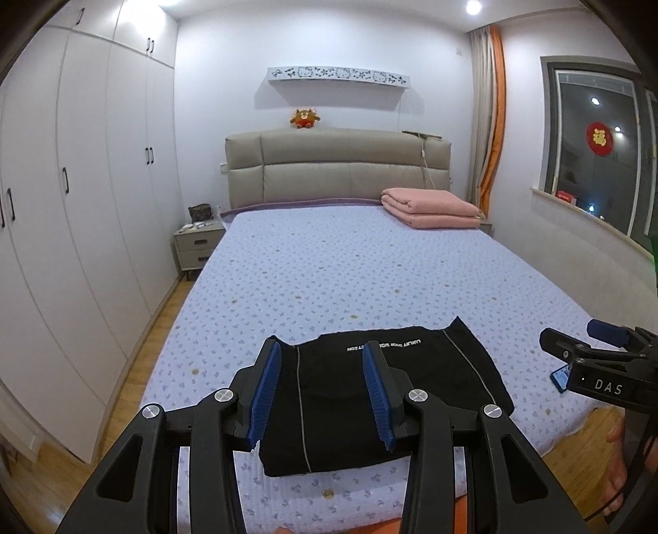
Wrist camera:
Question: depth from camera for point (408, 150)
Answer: It's 1.918 meters away.

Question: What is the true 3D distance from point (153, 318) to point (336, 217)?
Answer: About 1.457 meters apart.

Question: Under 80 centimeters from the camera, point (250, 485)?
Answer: Yes.

